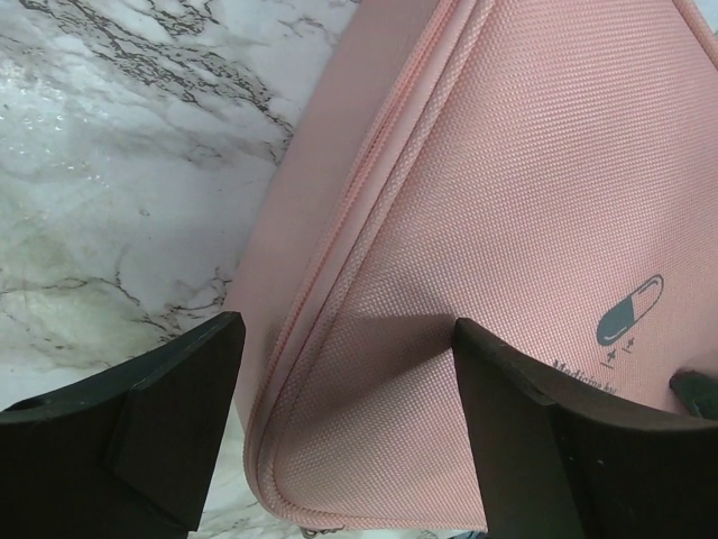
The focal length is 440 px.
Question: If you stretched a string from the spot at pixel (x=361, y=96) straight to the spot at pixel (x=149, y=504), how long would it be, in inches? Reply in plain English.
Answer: About 5.2 inches, straight-line.

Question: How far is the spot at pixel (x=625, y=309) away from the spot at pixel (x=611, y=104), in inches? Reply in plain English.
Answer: approx 3.2 inches

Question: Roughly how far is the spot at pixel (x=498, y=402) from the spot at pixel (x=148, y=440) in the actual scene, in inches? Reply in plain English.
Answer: Estimated: 2.9 inches.

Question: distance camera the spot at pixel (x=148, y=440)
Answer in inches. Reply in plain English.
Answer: I'd say 3.4 inches.

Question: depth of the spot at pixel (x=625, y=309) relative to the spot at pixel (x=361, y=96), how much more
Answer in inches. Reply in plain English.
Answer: 1.1 inches, approximately.

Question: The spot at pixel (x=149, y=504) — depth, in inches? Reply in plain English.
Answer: It's about 3.4 inches away.

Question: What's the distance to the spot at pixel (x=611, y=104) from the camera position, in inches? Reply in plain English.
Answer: Close to 5.9 inches.

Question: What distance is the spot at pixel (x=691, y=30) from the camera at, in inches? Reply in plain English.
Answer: The spot at pixel (x=691, y=30) sits about 6.3 inches away.

